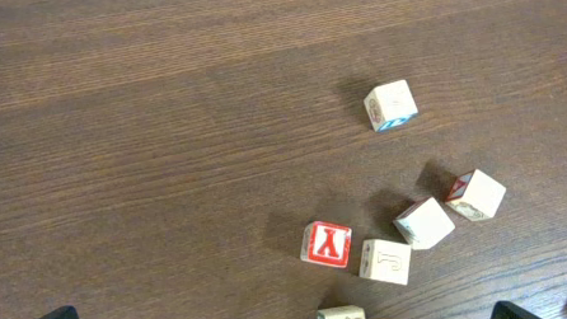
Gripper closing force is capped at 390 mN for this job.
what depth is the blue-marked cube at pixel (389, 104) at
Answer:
13.6 inches
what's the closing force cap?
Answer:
390 mN
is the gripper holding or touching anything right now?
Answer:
no, nothing visible
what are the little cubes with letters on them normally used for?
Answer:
spelling or learning letters
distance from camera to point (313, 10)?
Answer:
15.5 inches
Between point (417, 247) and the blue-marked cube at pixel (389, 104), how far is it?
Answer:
4.7 inches
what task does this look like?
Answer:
probably picking up or arranging small blocks
